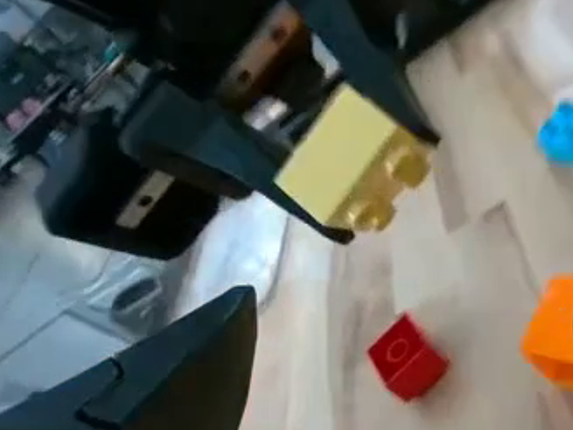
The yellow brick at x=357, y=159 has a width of 1.1 inches.
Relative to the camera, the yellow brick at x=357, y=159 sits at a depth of 5.6 inches.
